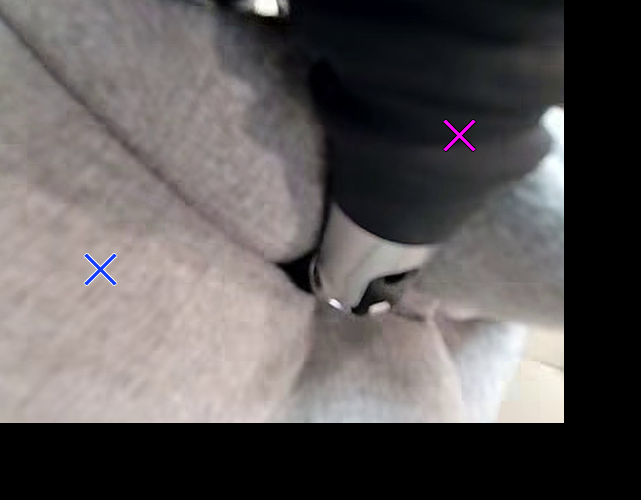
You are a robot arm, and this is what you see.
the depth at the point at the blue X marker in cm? 6.4 centimetres
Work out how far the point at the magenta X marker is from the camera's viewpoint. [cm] 5.7 centimetres
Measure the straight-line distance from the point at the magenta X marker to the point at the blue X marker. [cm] 6.2 centimetres
